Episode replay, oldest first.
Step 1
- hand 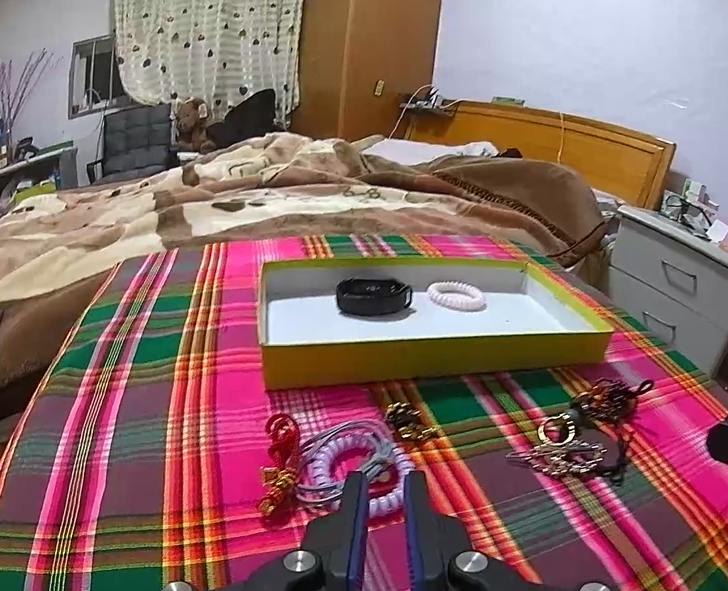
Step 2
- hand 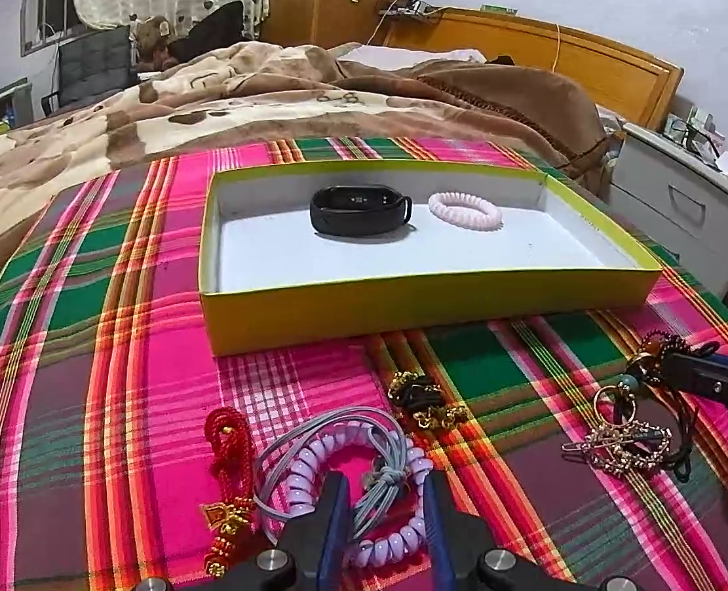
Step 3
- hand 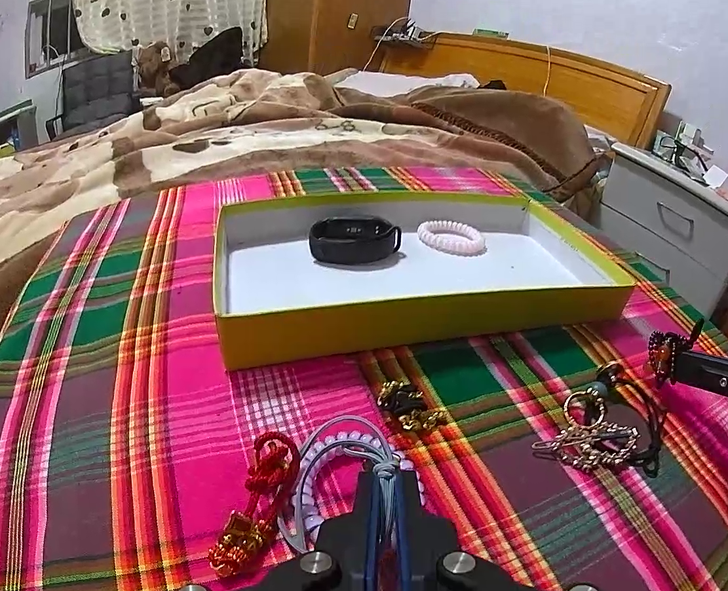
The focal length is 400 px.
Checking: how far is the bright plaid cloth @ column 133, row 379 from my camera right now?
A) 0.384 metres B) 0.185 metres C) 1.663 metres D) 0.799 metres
B
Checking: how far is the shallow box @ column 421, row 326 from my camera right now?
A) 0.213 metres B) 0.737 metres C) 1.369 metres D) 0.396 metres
A
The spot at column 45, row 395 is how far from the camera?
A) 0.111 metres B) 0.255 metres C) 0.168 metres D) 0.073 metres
C
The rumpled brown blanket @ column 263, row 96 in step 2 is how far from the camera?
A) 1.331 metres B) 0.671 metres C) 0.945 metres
C
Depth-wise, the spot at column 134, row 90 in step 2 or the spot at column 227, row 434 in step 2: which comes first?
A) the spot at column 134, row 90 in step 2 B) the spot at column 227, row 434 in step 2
B
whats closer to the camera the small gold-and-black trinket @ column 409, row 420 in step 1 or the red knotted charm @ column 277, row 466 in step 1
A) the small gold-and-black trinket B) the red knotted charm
B
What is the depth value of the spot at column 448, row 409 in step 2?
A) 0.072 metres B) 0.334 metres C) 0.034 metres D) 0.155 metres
D
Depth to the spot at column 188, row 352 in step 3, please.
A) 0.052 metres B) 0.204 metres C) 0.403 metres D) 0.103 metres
B
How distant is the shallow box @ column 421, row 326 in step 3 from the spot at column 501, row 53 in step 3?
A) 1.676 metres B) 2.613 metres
A
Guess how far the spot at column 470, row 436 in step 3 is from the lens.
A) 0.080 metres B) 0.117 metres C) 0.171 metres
C
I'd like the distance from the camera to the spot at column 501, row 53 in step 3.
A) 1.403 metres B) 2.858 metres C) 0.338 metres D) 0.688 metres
A
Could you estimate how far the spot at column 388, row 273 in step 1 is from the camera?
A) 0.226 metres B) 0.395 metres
B
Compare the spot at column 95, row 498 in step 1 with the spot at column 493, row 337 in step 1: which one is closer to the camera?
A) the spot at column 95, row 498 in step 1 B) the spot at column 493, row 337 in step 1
A
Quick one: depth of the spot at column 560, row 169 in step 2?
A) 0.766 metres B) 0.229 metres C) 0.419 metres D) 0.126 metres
A
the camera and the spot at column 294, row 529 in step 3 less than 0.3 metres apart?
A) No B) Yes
B
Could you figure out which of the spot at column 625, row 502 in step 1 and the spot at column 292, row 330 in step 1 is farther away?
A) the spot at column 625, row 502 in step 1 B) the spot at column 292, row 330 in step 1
B
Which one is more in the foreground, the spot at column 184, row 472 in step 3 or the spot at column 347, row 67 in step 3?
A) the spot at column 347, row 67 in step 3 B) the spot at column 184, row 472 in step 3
B
